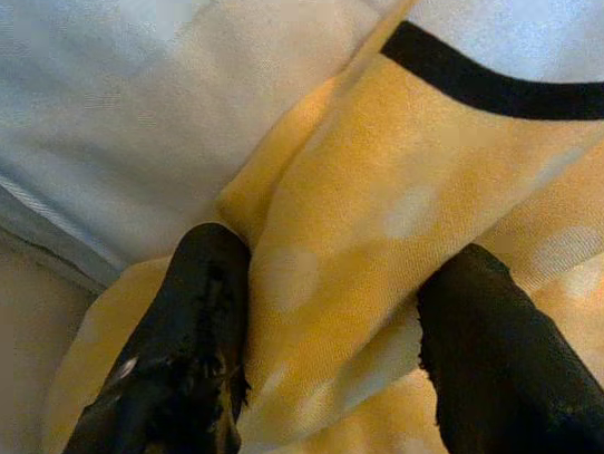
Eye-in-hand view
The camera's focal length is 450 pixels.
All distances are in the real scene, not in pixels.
[INFO] distance between the spot at (346,128) and the spot at (504,383): 45 mm
[INFO] the spot at (529,144)–the spot at (531,348) distance: 31 mm
[INFO] measured distance the spot at (390,67) to the spot at (329,135): 15 mm
[INFO] the spot at (426,210) depth value: 73 mm
[INFO] the spot at (529,144) depth value: 69 mm
